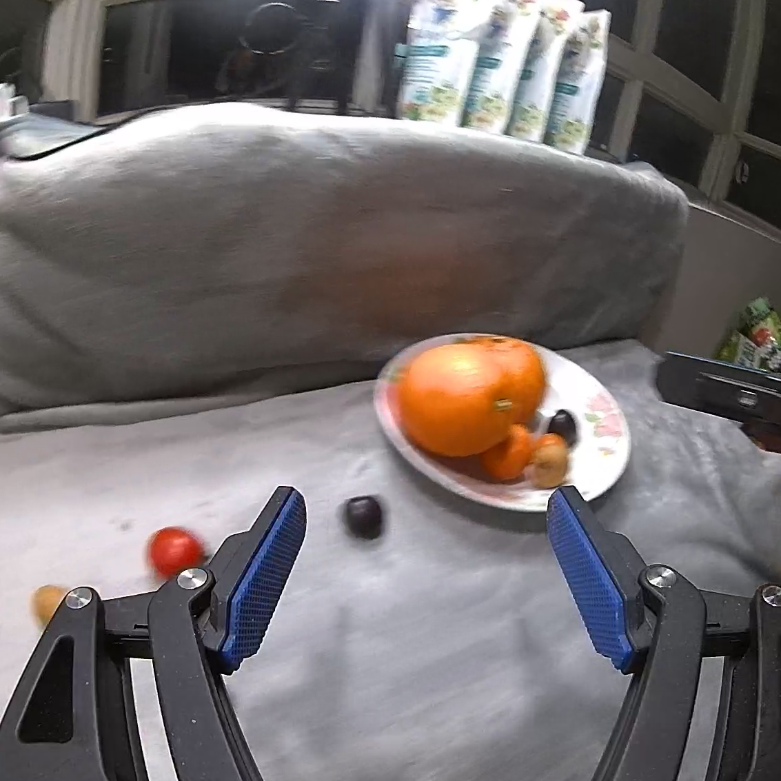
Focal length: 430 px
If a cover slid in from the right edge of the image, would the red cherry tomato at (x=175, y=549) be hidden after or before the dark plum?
after
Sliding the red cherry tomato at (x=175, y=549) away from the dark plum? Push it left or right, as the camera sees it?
left
